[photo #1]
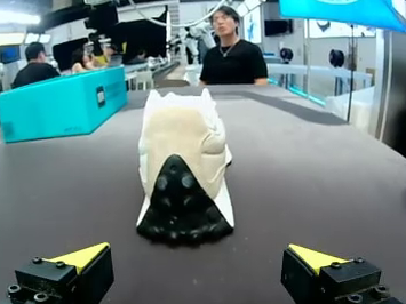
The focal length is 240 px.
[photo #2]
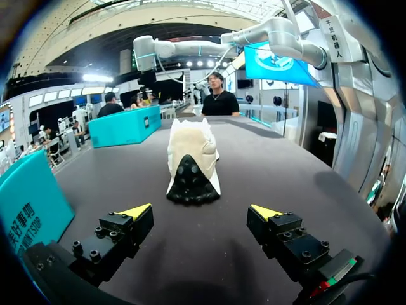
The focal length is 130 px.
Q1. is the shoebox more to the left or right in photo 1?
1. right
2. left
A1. 2

